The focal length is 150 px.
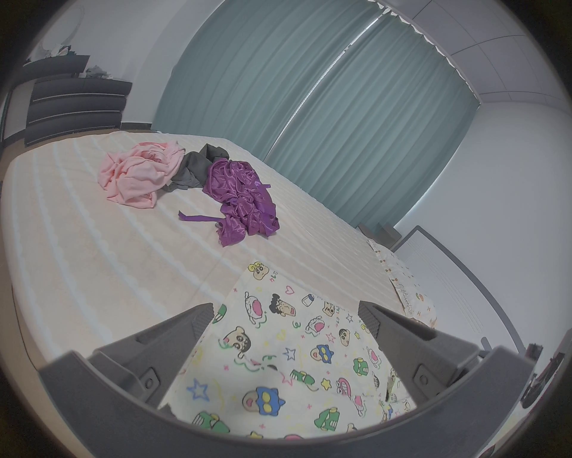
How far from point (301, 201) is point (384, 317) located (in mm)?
951

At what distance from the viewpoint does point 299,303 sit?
321 mm

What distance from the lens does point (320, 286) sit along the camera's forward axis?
408mm

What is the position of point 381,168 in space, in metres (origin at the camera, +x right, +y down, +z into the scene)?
(0.991, -0.629, 1.369)

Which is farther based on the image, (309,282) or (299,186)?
(299,186)

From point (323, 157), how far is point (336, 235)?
2.997 ft

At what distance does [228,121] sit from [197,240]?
1.58 metres

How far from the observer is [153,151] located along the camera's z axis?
274 mm

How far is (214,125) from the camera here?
1356 millimetres

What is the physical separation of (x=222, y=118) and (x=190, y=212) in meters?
1.53

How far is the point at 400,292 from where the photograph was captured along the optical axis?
2.344ft

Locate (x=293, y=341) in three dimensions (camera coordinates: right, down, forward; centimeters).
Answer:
(1.4, 19.8, 23.6)

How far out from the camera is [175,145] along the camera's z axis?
35.2 cm

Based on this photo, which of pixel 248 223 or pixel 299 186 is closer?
pixel 248 223

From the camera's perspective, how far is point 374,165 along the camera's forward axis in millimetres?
1369

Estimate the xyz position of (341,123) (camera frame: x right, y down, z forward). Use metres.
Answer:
(0.538, -1.000, 1.243)

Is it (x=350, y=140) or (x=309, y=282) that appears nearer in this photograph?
(x=309, y=282)

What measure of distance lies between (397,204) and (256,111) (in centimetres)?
181.2

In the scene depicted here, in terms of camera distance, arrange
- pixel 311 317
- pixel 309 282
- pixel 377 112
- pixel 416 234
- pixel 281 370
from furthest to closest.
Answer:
pixel 416 234 > pixel 377 112 > pixel 309 282 > pixel 311 317 > pixel 281 370

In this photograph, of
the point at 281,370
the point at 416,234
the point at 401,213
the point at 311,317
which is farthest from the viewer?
the point at 401,213

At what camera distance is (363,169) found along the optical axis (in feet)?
4.61

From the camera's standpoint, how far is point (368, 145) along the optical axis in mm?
1291

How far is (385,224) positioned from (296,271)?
68.63 inches
